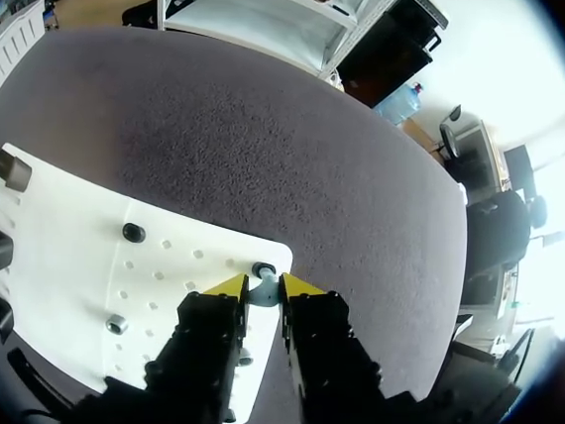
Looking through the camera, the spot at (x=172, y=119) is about 13 centimeters away.
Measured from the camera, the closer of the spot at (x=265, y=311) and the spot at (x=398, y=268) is the spot at (x=265, y=311).
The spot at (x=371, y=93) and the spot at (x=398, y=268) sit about 144 centimeters from each other.
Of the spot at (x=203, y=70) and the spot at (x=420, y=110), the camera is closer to the spot at (x=203, y=70).
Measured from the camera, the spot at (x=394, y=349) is 17 centimeters away.
